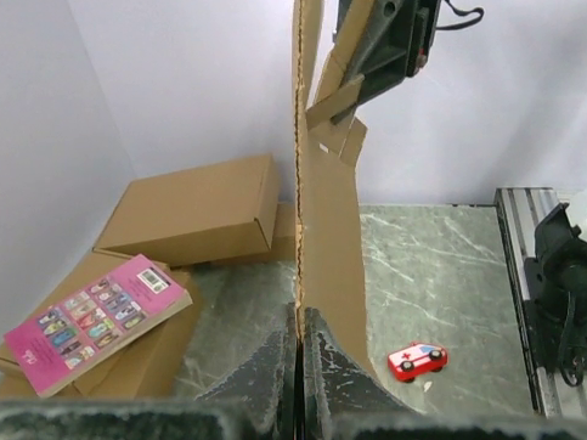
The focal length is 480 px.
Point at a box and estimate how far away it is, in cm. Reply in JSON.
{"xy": [205, 213], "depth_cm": 69.8}
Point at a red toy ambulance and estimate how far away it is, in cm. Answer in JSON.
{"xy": [422, 357], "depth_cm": 58.7}
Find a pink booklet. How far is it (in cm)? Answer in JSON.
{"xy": [68, 339], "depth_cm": 56.3}
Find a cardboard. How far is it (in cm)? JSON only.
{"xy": [284, 236], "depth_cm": 74.5}
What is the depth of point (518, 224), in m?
0.783
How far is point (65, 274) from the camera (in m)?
0.808
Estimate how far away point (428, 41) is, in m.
0.348
